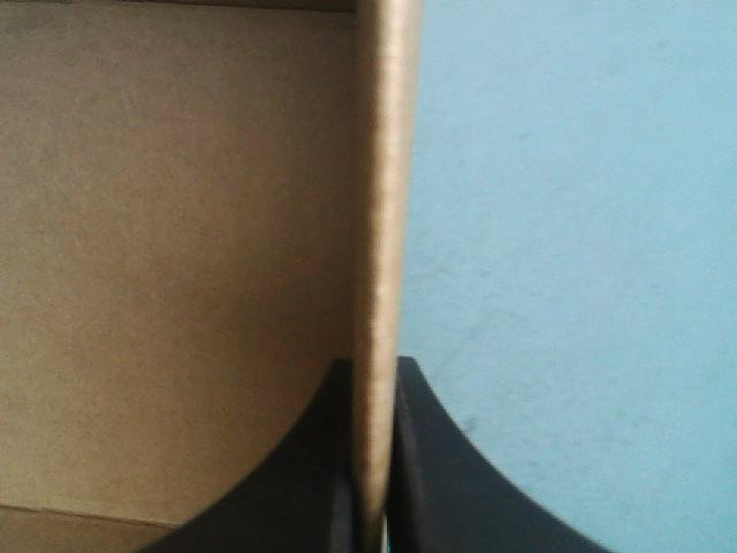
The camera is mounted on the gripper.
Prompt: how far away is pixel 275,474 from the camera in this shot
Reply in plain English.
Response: About 0.077 meters.

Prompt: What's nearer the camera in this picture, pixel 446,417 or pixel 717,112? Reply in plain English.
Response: Pixel 446,417 is closer to the camera.

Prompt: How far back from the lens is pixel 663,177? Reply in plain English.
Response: It's about 0.295 meters away.

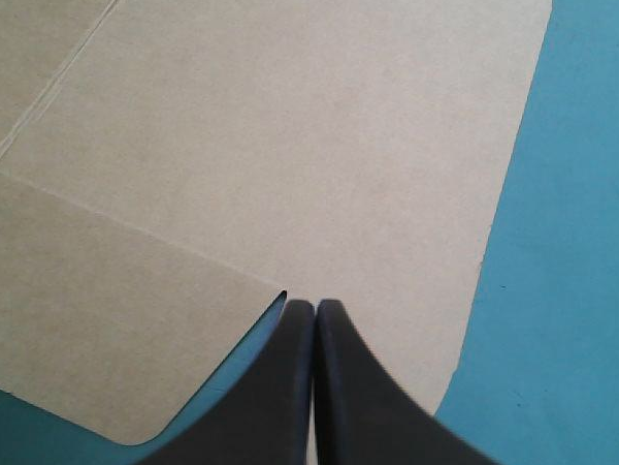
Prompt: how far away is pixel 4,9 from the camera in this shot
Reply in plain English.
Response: About 0.323 meters.

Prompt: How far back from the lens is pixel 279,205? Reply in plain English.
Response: It's about 0.302 meters away.

